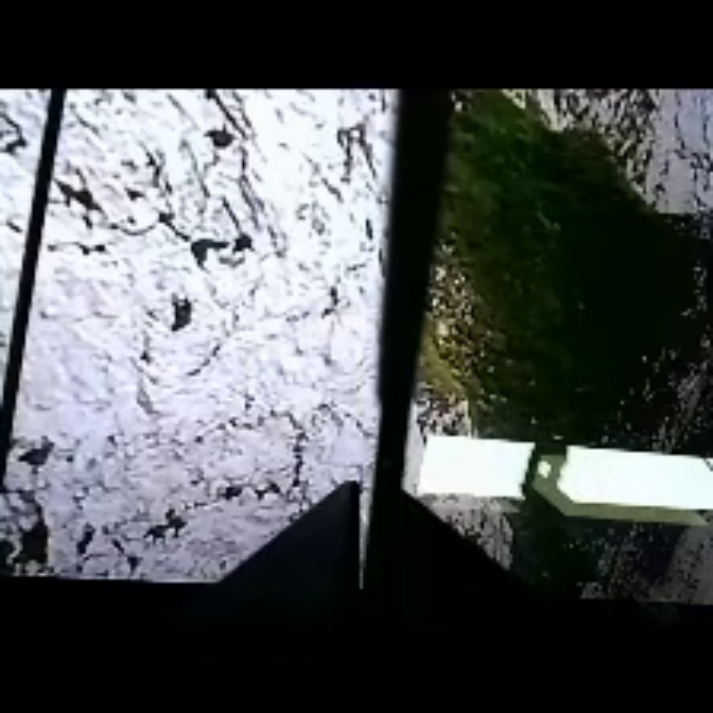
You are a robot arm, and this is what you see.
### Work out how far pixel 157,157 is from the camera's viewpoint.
24.3 cm.

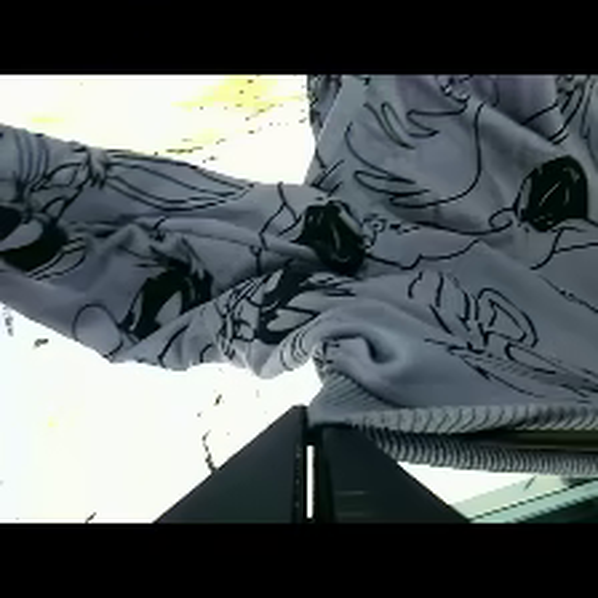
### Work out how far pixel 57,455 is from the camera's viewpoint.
42.7 cm.

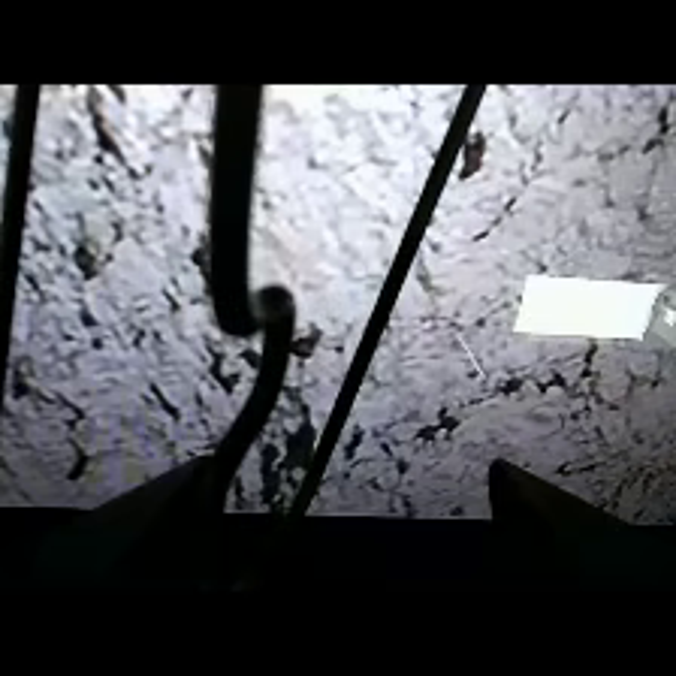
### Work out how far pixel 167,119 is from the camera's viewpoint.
16.8 cm.

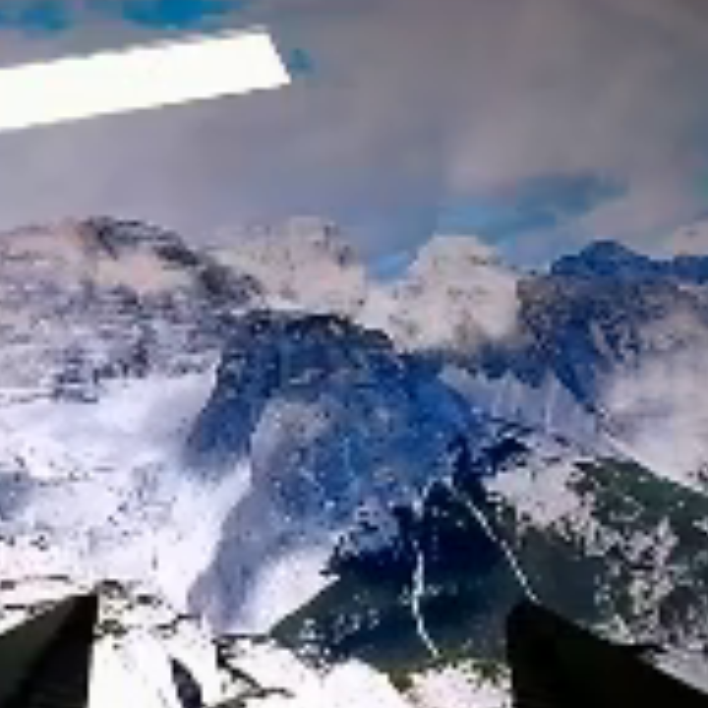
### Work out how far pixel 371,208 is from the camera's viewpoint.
81.5 cm.

